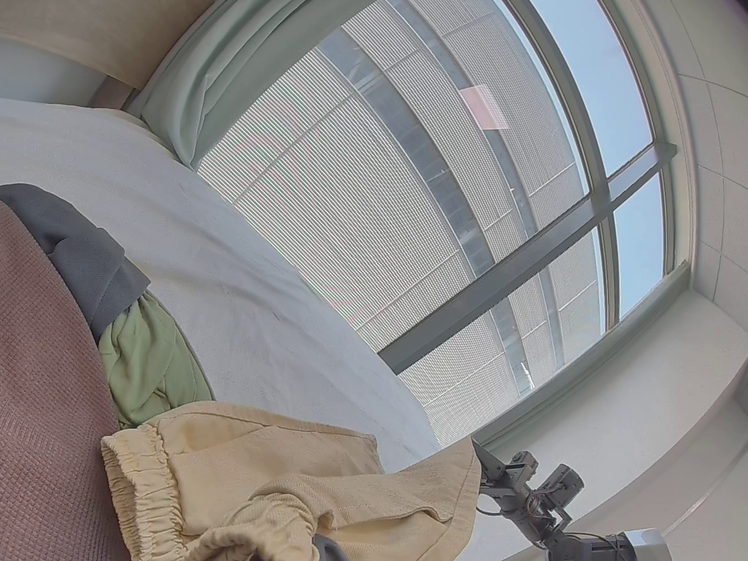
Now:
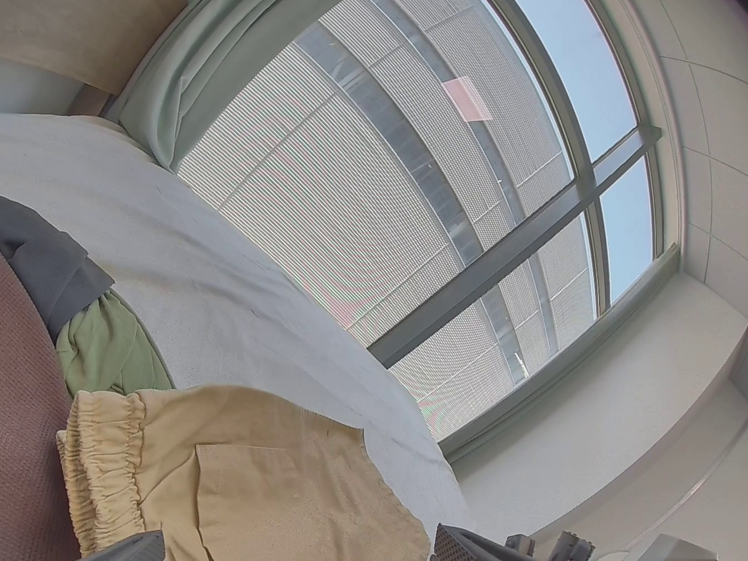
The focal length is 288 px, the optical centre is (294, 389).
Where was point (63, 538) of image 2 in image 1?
[112, 548]
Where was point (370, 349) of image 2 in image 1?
[380, 354]
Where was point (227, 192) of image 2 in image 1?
[241, 189]
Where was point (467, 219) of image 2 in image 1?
[478, 227]
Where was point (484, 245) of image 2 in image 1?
[495, 255]
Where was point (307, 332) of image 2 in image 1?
[322, 336]
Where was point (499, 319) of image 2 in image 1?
[506, 327]
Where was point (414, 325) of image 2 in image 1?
[423, 332]
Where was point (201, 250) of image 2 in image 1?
[224, 251]
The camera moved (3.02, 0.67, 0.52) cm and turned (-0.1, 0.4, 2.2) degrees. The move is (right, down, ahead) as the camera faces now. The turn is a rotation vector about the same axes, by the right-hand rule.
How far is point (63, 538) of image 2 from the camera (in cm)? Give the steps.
Match in image 1: (112, 548)
Lens distortion: too large to triangulate
Estimated depth ≈ 11.2 cm
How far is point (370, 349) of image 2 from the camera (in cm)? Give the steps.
Match in image 1: (380, 354)
Lens distortion: small
With the camera's turn undone = (380, 354) rotated by (0.1, -0.4, -2.2) degrees = (376, 350)
Disparity in x = 376 - 370 = 6 px, too small to triangulate
Estimated depth ≈ 154.0 cm
